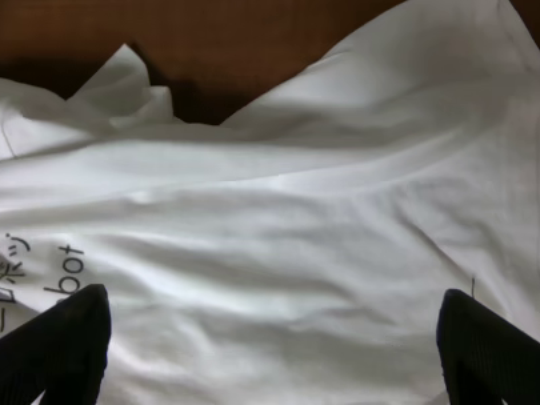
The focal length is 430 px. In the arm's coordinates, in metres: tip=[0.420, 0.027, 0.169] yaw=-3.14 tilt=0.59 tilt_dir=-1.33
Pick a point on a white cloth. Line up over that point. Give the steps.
White cloth: at (276, 232)
Spot straight below the gripper: (319, 261)
Offset right in the image: about -0.024 m
Offset up in the image: about 0.018 m
Image right, in the arm's axes = (cos(yaw), sin(yaw)) = (cos(-3.14), sin(-3.14)) = (-1.000, -0.002)
Image up, in the arm's axes = (-sin(yaw), cos(yaw)) = (0.002, -1.000)
Move = offset right * image right + offset up * image up = -0.024 * (-1.000, -0.002) + 0.018 * (0.002, -1.000) = (0.024, -0.018) m
Target = tip + move = (0.420, 0.027) + (0.024, -0.018) = (0.444, 0.009) m
Length of the move = sqrt(0.024^2 + (-0.018)^2) = 0.030 m
Lined up already (within 0.02 m)? 0.030 >= 0.02, so no
